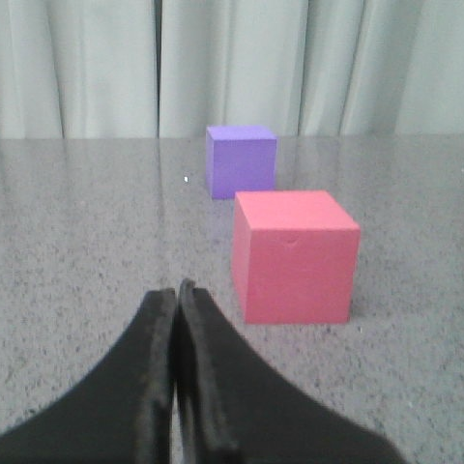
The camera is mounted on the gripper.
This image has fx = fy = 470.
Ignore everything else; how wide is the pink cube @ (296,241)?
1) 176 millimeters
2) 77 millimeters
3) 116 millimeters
2

